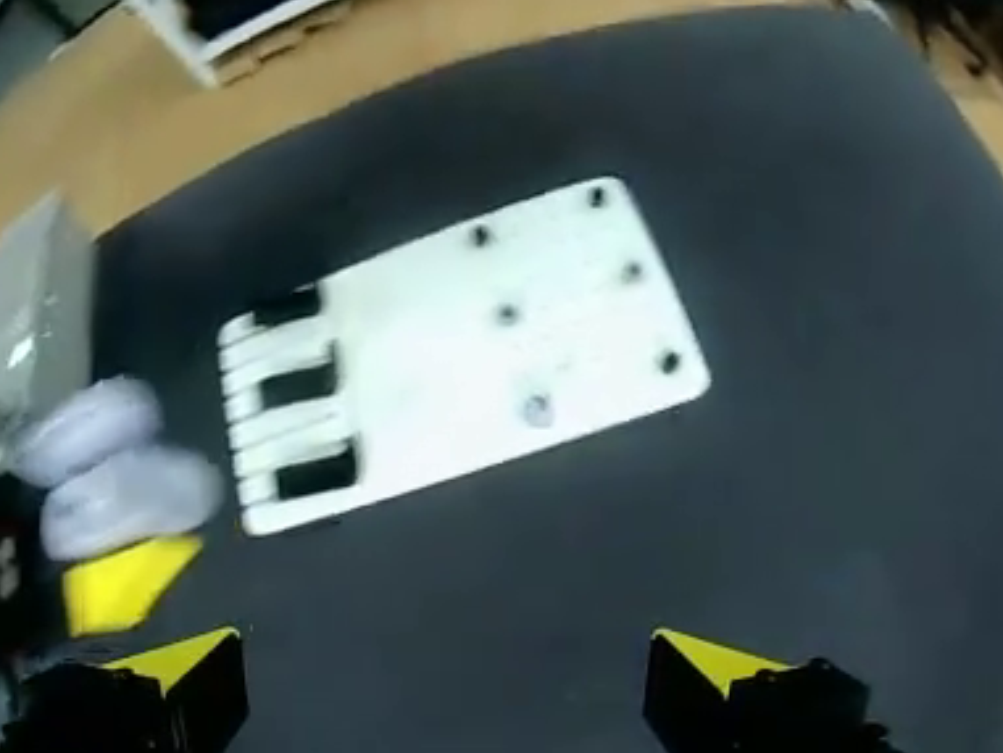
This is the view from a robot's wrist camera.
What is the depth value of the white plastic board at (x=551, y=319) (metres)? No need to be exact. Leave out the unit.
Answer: 0.33
